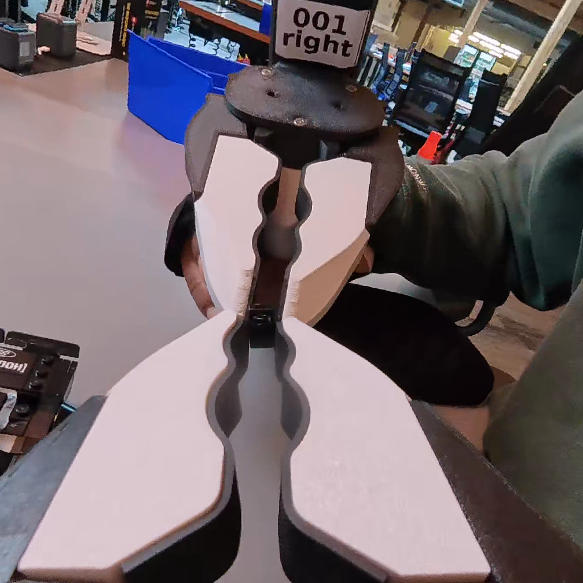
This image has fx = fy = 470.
Question: Not the pixel distance, the real one: how far is point 340,575 from point 255,439?
(1) 26.5 cm (2) 13.0 cm (3) 18.6 cm
Answer: (3) 18.6 cm

Question: distance from camera to point 300,256?
(1) 16.8 cm (2) 25.7 cm (3) 39.4 cm (4) 60.4 cm
Answer: (1) 16.8 cm

Question: Determine whether point 215,118 is located at a distance greater than 10 cm from the camera.
(1) Yes (2) No
Answer: (1) Yes

Question: I want to know how far point 231,478 is from the camera.
(1) 12.5 cm (2) 7.3 cm
Answer: (2) 7.3 cm

Question: Is point 340,575 less than 2.8 cm away from where the picture was taken?
(1) Yes (2) No
Answer: (2) No

Question: Point 263,520 is how far from the camera?
(1) 20.1 cm (2) 41.9 cm
Answer: (1) 20.1 cm

Question: Point 255,439 — depth?
(1) 24.2 cm (2) 12.1 cm (3) 97.6 cm (4) 48.6 cm
Answer: (1) 24.2 cm

